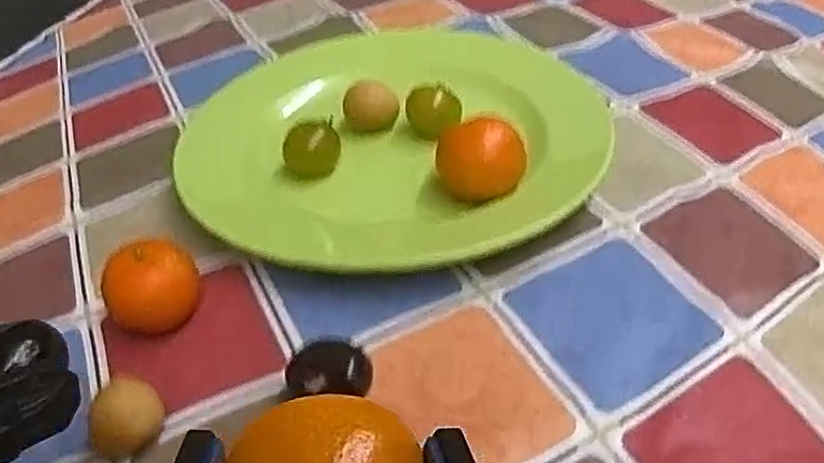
If the robot picked up the tangerine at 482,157, it would carry it to the small tan fruit at 125,418 by moving it to the left in the frame.
In this photo, the way the small tan fruit at 125,418 must go, left or right, to reach the green plate at 380,214 is right.
The way the tangerine must go, vertically in the frame, to land at the small tan fruit at 125,418 is down.
